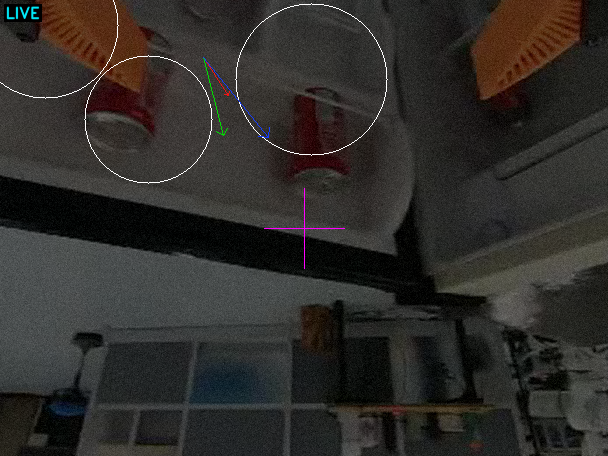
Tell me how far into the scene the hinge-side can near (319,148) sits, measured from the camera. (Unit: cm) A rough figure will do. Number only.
38
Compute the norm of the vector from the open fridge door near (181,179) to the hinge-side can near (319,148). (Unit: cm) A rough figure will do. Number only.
13
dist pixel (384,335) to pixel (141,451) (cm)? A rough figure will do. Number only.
221
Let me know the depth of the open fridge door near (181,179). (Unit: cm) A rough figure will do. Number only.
36
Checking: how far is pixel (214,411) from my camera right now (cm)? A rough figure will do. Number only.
369
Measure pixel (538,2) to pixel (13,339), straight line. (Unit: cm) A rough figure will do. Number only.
549
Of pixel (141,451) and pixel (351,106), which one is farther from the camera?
pixel (141,451)
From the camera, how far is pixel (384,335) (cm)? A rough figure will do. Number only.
362
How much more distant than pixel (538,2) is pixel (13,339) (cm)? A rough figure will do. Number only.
437
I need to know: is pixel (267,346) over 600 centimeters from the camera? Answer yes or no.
No.
